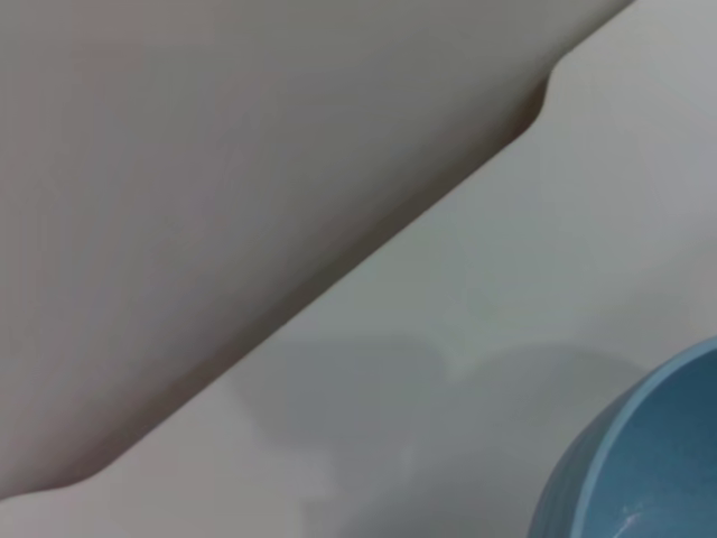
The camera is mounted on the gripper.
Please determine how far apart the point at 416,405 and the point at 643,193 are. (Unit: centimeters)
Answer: 17.5 cm
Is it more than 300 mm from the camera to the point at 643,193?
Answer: yes
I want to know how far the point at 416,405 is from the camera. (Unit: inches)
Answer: 13.1 in
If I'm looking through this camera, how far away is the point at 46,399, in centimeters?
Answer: 31.4 cm
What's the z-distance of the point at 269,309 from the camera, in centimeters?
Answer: 39.6 cm
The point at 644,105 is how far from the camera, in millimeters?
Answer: 410 mm
